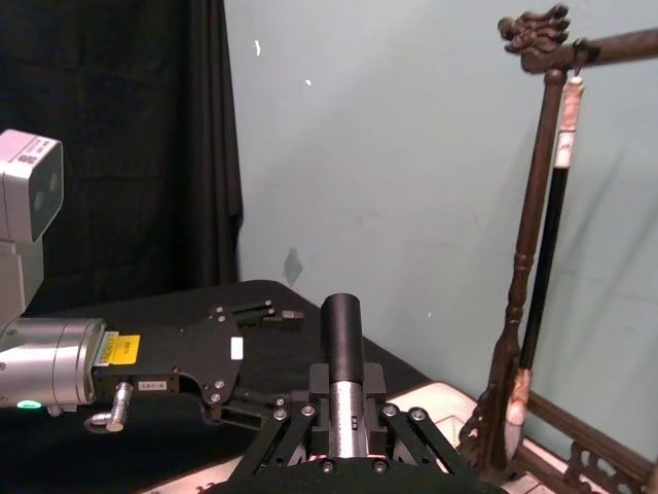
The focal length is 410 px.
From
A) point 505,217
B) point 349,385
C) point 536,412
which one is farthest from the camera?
point 505,217

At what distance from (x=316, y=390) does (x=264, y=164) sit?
672 millimetres

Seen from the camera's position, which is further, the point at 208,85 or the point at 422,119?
the point at 208,85

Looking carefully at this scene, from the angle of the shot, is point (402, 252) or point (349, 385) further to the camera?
point (402, 252)

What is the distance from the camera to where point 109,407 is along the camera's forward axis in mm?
278

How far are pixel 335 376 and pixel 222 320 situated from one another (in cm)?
16.4

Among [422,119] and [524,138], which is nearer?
[524,138]

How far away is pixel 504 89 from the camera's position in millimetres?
385

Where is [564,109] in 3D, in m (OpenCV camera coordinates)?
(0.135, -0.078, 0.227)

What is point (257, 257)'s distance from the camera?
0.848 metres

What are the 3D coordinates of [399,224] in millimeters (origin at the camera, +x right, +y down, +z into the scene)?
(92, -28, 516)

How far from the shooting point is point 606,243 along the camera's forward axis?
328 mm

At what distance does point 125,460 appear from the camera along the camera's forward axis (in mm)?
348

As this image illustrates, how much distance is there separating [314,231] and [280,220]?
0.359 feet

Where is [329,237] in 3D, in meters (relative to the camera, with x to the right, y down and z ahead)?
(0.004, -0.016, 0.636)

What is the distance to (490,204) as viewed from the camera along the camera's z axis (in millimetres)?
409

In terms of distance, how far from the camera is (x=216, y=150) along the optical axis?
2.777 feet

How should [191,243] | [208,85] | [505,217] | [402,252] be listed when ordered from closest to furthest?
[505,217], [402,252], [208,85], [191,243]

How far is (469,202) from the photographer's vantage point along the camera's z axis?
430 millimetres

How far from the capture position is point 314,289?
0.687m

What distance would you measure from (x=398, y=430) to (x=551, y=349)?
0.299m

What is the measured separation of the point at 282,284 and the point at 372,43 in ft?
1.432

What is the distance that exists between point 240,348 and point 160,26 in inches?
29.69
